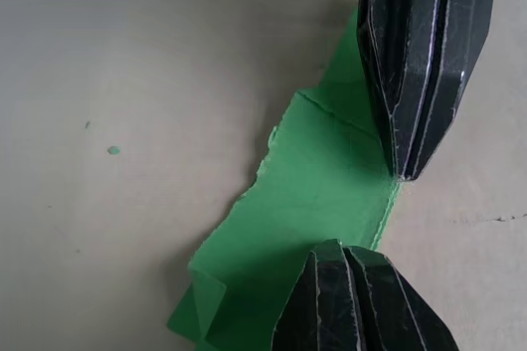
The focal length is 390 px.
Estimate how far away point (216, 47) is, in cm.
13.2
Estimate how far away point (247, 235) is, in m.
0.108
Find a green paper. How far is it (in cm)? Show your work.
Position in the image: (323, 186)
Edge pixels: (257, 176), (371, 248)
Apparent size = sqrt((371 - 257)**2 + (248 - 176)**2) = 135 px
True size ~ 3.8 cm
Distance from the camera = focal length * true size / apparent size = 390 * 3.8 / 135 = 11.0 cm
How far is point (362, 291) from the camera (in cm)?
7.4
